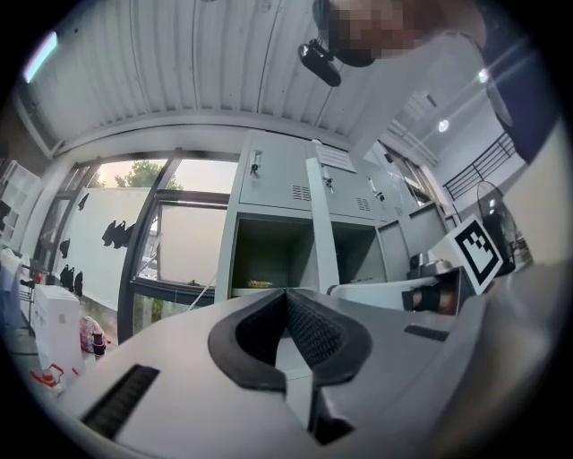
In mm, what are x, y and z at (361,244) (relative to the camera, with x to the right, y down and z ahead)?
(359, 91, 584)

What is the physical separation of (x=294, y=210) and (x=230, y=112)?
1.564m

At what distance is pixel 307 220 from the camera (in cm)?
43.7

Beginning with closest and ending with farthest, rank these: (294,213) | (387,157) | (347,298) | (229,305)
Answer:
(229,305)
(347,298)
(294,213)
(387,157)

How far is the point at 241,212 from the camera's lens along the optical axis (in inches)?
15.06

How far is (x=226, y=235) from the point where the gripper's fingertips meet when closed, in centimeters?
28.5

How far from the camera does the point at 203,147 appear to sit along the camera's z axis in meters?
1.332

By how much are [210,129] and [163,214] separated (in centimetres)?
100.3

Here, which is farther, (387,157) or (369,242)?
(387,157)

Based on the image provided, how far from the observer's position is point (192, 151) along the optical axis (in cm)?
134.5

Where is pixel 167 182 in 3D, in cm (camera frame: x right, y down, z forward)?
(-123.4, -44.9, 112.4)

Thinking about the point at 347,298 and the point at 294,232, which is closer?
the point at 347,298

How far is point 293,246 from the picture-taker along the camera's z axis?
0.680 metres

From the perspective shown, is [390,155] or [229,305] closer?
[229,305]

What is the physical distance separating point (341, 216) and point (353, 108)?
165.8 cm

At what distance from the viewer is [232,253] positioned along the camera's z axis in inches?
13.10

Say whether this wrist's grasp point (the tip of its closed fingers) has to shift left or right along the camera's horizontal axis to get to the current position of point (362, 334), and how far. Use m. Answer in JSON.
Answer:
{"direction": "right", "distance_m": 0.027}

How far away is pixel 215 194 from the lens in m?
1.153

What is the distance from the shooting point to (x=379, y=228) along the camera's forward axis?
48.6 cm

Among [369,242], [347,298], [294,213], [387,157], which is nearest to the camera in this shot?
[347,298]

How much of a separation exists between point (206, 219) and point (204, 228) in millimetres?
87

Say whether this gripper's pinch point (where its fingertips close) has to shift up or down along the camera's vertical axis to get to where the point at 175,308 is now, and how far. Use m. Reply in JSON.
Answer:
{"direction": "down", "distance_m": 0.565}

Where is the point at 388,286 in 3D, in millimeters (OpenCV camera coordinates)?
(87, 52, 92)

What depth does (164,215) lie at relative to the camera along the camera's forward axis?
1040mm

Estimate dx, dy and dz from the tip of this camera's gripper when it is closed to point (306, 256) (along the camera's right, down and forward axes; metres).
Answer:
(0.076, 0.070, 0.403)

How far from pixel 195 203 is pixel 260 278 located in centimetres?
96.6

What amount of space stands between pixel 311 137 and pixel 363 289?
1751mm
